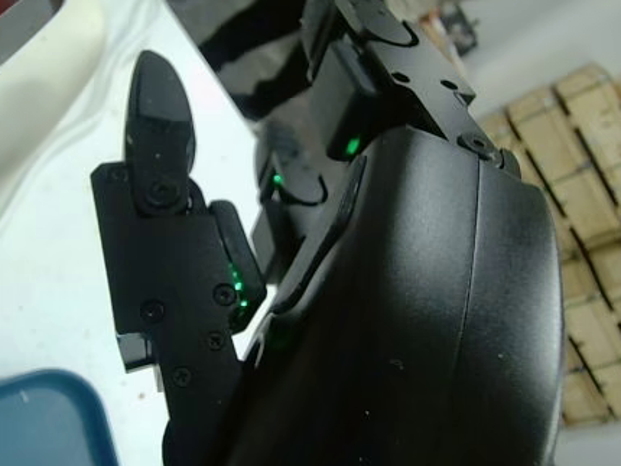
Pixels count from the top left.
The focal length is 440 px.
Say which is more distant from the camera: point column 59, row 101 or point column 133, row 410.
Answer:
Point column 133, row 410.
Say which is more distant from the camera: point column 46, row 88 or point column 184, row 421.
Answer:
Point column 46, row 88.
Say which is more distant from the camera: point column 67, row 93 or point column 221, row 370.
Answer:
Point column 67, row 93.
What is the Euclidean distance between point column 44, row 15 and point column 221, row 370? I need it in centimeters. Roughly is fine.
Answer:
13 cm.
Point column 44, row 15 is how far from the camera? I need it in centimeters. Roughly is fine.
Answer:
13 cm.
What's the spatial distance between point column 67, row 93 and point column 133, row 410? I need it in centimeters. Roughly is fine.
Answer:
23 cm.
